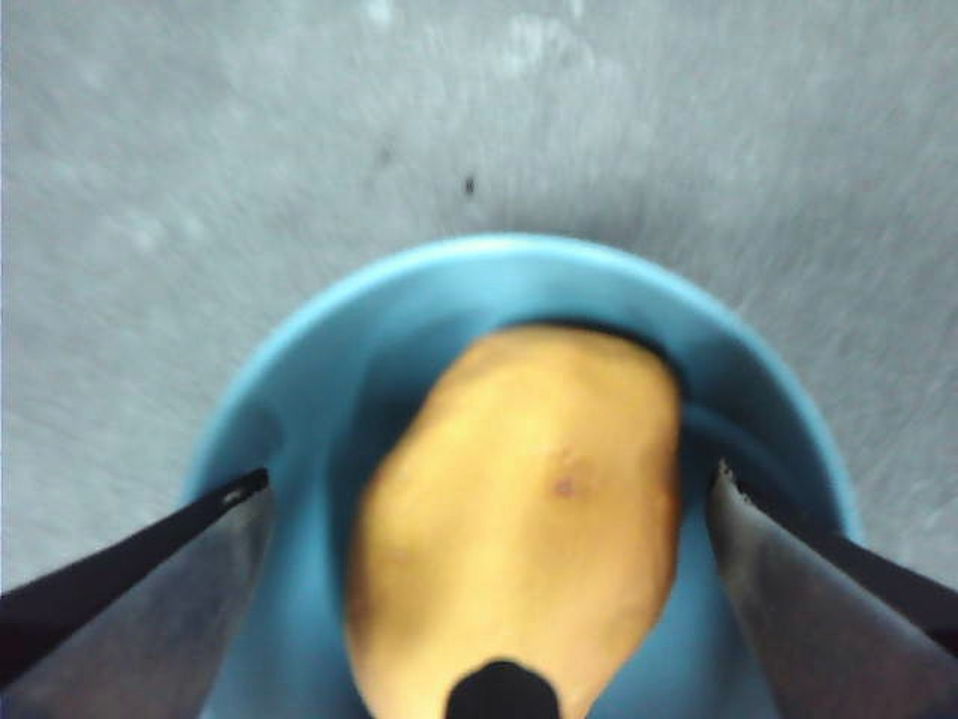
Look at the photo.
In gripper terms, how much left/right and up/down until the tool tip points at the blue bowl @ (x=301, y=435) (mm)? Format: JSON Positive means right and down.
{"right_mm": -39, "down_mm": -6}
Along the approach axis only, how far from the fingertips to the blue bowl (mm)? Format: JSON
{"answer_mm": 10}
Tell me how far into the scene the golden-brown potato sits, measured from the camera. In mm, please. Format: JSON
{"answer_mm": 117}
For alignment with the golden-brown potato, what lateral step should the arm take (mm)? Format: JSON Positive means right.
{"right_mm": 5}
